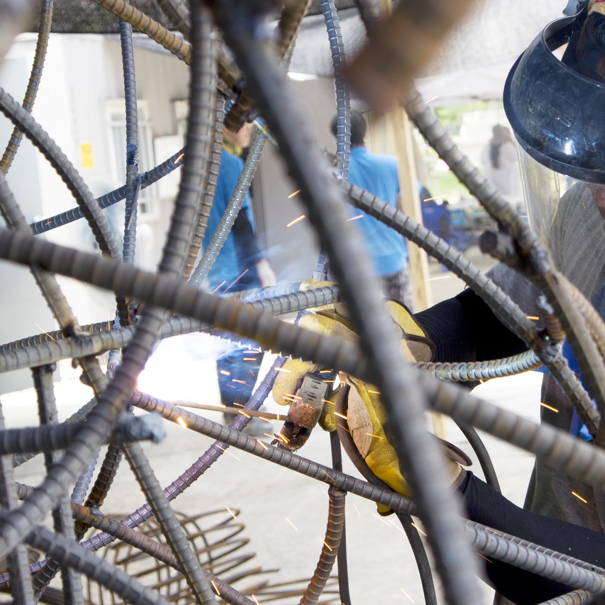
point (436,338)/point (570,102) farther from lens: Point (436,338)
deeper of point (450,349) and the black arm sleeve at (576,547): Point (450,349)
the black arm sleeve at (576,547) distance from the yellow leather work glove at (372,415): 22.9 cm
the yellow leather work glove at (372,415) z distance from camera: 110.9 cm
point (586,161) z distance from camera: 111.0 cm
